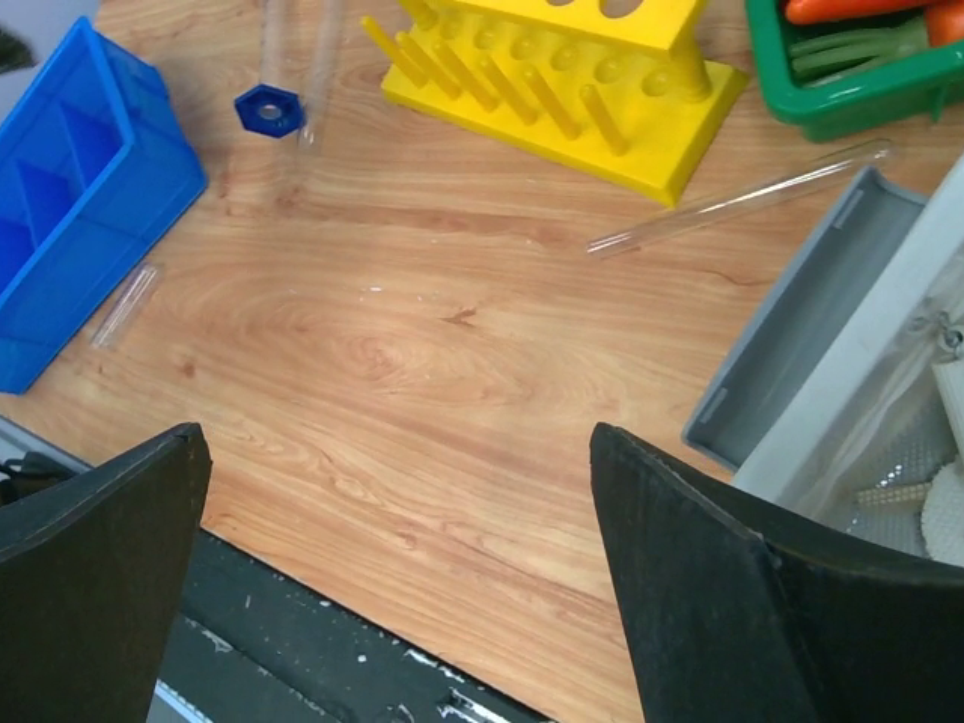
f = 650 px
Considering only the image's vertical axis, the way the test tube seen at (806, 179) lies from the small tube seen at (957, 384) is up.
Best lateral move for the gripper to line up with the test tube seen at (806, 179): right.
In image terms, to be aligned with the gripper, the small tube seen at (957, 384) must travel to the left.
